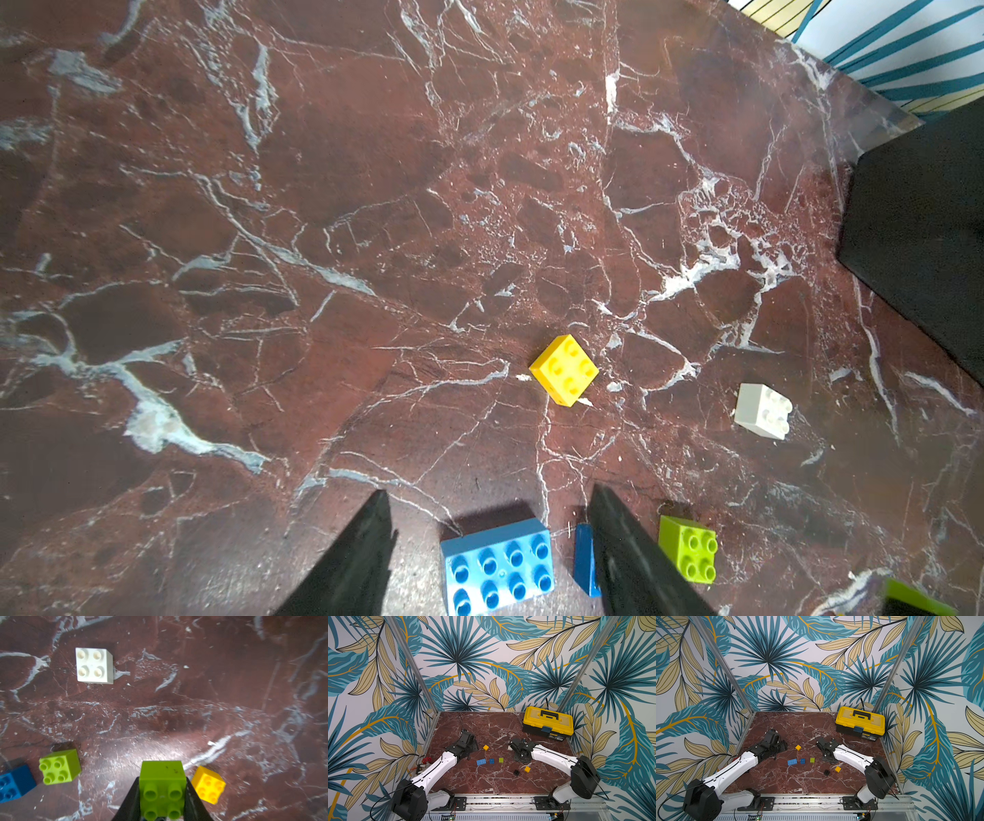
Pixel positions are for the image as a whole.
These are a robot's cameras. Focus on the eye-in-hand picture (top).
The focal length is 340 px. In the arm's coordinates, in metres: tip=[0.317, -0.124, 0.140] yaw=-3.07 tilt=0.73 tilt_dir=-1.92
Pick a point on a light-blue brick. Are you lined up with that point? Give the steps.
Light-blue brick: at (497, 568)
Going straight down, the gripper lands at: (419, 432)
Offset right in the image ≈ 0.041 m
Offset up in the image ≈ -0.066 m
Image right, in the arm's axes = (cos(yaw), sin(yaw)) = (cos(-3.07), sin(-3.07)) = (-0.997, -0.072)
Image up, in the arm's axes = (-sin(yaw), cos(yaw)) = (0.072, -0.997)
Move = offset right * image right + offset up * image up = 0.041 * (-0.997, -0.072) + (-0.066) * (0.072, -0.997) = (-0.046, 0.063) m
Target = tip + move = (0.317, -0.124) + (-0.046, 0.063) = (0.271, -0.061) m
Length of the move = sqrt((-0.046)^2 + 0.063^2) = 0.078 m
Lined up (within 0.02 m)? 0.078 >= 0.02, so no
